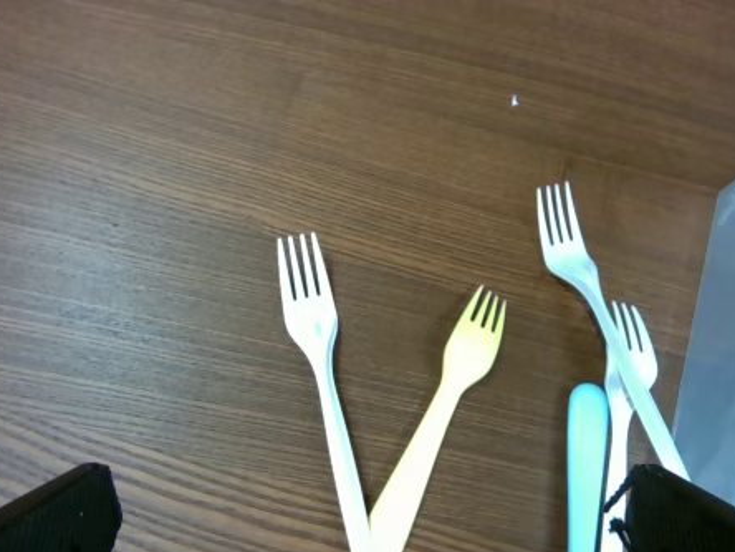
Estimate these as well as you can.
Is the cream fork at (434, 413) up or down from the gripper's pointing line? Down.
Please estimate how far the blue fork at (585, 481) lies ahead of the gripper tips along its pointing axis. 0.131 m.
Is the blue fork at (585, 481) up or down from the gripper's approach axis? Down.
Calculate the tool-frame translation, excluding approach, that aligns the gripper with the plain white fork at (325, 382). 0.024 m to the left, 0.079 m down.
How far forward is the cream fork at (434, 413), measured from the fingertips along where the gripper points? 0.148 m.
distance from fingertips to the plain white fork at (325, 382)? 0.168 m.
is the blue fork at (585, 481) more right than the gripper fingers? Yes.
